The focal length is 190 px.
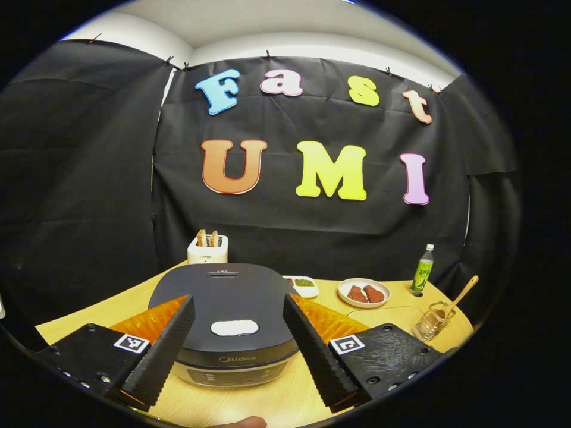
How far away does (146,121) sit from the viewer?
70.6 cm

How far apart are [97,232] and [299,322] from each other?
3.210 feet

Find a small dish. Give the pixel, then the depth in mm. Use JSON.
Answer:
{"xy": [304, 285], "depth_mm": 682}

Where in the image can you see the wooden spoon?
[463, 292]

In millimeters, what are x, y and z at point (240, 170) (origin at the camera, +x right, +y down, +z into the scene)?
(-213, -240, 884)

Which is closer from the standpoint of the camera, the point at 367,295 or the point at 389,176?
the point at 367,295

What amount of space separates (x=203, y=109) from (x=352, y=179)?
35.86 inches

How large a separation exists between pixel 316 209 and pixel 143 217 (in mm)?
893

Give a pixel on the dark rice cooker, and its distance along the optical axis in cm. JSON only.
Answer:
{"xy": [224, 290], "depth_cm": 25.7}

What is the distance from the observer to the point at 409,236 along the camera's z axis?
34.90 inches

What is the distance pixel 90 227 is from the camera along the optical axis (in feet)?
1.704

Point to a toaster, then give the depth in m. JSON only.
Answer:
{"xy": [208, 249], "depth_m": 0.559}

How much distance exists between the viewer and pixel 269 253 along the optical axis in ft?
2.986

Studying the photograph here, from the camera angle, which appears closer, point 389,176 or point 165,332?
point 165,332

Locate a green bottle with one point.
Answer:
(424, 270)

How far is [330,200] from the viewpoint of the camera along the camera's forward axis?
0.923m

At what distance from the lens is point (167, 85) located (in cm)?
75.9

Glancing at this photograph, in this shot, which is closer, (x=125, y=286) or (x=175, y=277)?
(x=175, y=277)

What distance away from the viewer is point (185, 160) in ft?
2.731

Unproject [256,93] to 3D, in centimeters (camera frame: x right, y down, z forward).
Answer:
(-12.2, -75.8, 84.2)

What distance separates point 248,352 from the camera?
14.5 centimetres

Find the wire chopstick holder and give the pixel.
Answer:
[431,322]

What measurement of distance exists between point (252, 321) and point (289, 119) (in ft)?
3.227
